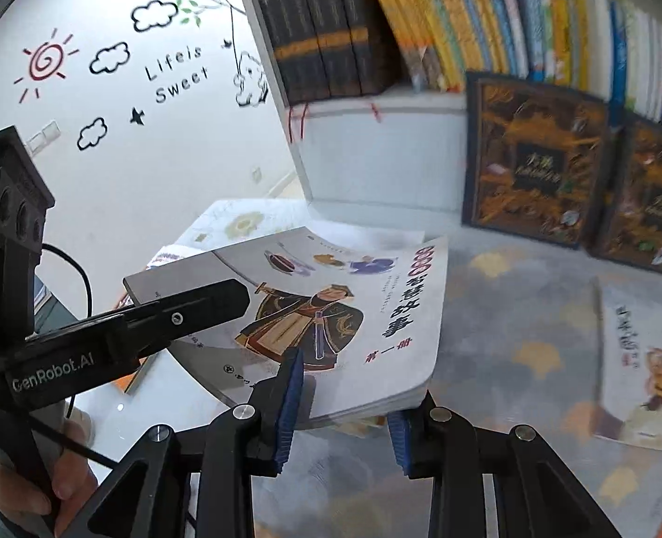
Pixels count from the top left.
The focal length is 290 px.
true distance the surface at (x=531, y=341) to the surface at (x=160, y=183) (centimetres) = 162
the surface at (x=531, y=341) distance from lens (centimetres) = 25
depth to the surface at (x=138, y=417) (centimetres) = 29
closest between the surface at (x=292, y=166) and the surface at (x=532, y=270) = surface at (x=532, y=270)
